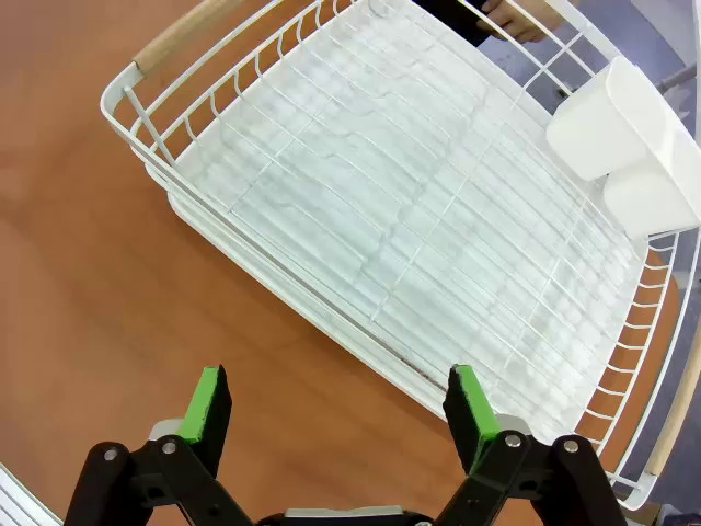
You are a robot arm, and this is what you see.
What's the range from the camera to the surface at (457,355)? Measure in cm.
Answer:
32.2cm
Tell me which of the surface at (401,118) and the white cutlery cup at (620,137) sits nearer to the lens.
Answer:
The white cutlery cup at (620,137)
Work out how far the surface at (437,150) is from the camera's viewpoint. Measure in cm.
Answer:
33.9cm
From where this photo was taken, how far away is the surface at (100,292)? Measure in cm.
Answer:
27.7cm
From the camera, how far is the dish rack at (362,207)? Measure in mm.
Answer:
321mm
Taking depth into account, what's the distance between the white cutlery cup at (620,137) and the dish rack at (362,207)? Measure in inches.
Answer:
9.0in
